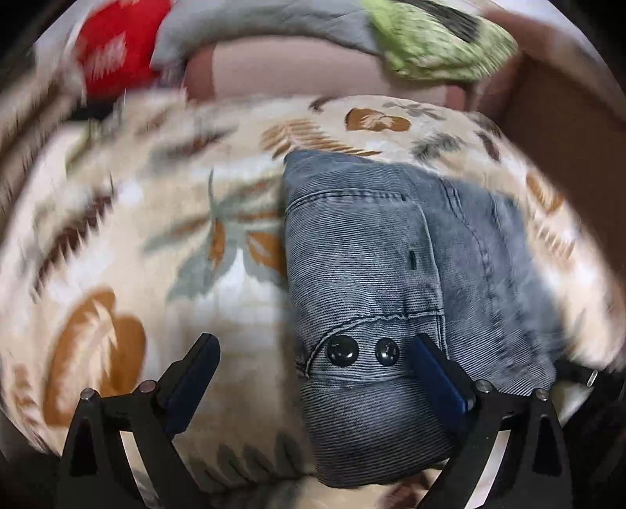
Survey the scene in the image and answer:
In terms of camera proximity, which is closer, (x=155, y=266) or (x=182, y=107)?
(x=155, y=266)

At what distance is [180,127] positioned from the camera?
330mm

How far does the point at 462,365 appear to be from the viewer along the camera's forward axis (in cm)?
10.2

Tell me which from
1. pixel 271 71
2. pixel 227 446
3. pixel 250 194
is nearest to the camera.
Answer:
pixel 227 446

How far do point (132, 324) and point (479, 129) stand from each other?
72.8cm

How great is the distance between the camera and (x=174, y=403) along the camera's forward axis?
60mm

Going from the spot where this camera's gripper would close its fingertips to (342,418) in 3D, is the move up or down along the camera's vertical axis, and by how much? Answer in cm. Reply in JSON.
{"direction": "down", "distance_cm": 2.8}

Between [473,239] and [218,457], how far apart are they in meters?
0.214

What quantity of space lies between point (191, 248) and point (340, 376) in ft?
0.498

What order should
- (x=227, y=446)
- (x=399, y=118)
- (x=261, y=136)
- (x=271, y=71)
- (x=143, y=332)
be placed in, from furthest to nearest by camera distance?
(x=271, y=71) > (x=399, y=118) > (x=261, y=136) > (x=143, y=332) > (x=227, y=446)

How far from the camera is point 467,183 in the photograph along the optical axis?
172 millimetres

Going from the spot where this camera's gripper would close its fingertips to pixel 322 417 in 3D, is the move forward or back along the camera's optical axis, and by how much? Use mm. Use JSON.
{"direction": "back", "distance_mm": 40}

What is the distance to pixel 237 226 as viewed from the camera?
0.639ft

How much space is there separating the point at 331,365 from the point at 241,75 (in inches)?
24.79

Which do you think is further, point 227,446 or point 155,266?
point 155,266

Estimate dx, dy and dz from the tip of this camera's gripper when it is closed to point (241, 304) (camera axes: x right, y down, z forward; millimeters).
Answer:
(-47, -11, 24)

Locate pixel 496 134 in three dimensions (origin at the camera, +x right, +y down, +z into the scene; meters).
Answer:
(0.500, -0.364, 0.429)

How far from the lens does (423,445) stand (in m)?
0.077

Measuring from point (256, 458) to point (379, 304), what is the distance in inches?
4.33

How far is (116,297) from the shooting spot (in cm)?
14.5

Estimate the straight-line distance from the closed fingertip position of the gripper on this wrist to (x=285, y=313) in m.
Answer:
0.029

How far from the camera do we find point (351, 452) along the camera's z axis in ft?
0.268

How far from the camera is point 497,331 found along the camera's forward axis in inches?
4.38

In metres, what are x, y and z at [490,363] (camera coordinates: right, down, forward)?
(0.103, 0.054, 0.102)

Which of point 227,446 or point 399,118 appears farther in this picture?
point 399,118

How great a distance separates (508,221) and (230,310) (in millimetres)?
237

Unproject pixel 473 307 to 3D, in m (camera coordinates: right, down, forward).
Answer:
(0.095, 0.023, 0.117)
